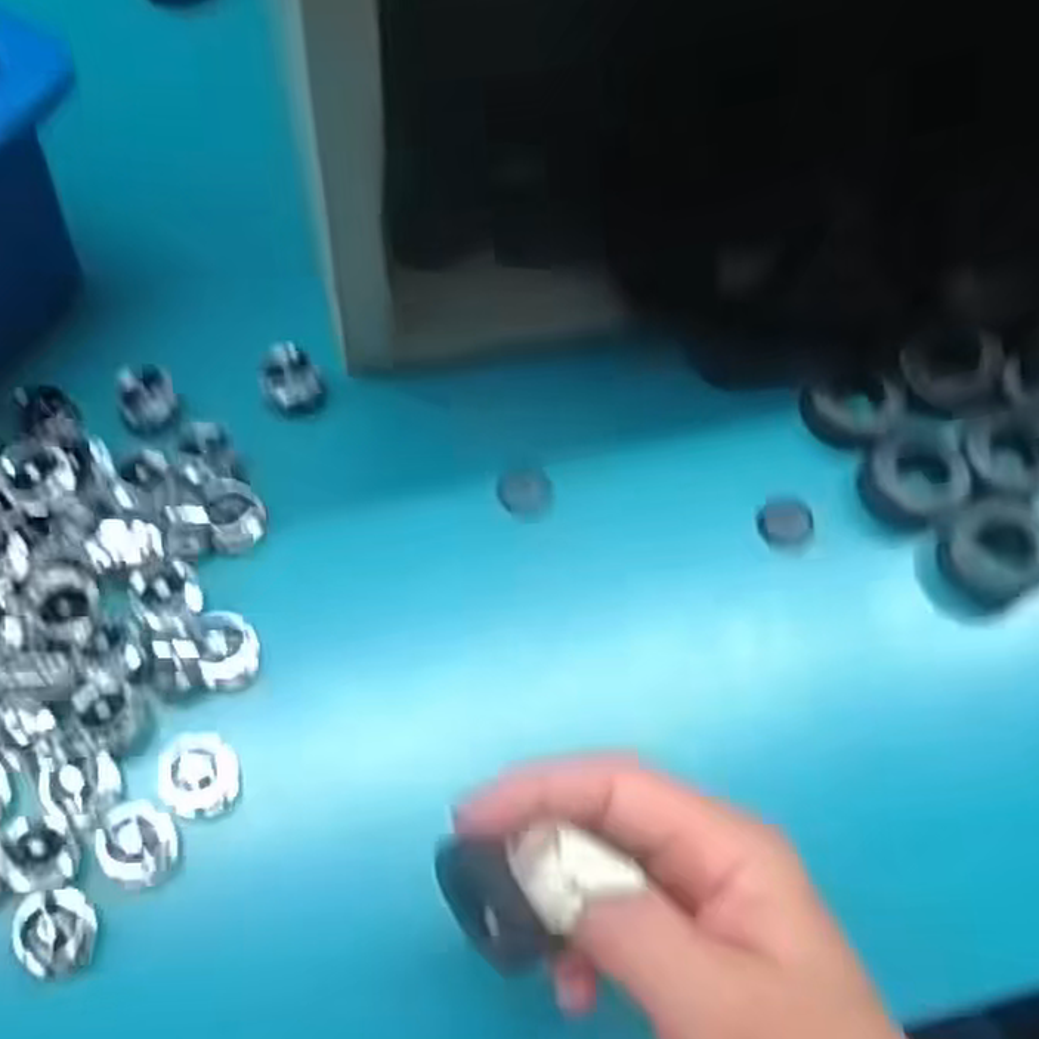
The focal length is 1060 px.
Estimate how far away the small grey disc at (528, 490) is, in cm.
40.1
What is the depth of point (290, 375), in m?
0.401
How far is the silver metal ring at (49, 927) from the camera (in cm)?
33.8
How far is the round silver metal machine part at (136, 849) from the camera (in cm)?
34.7
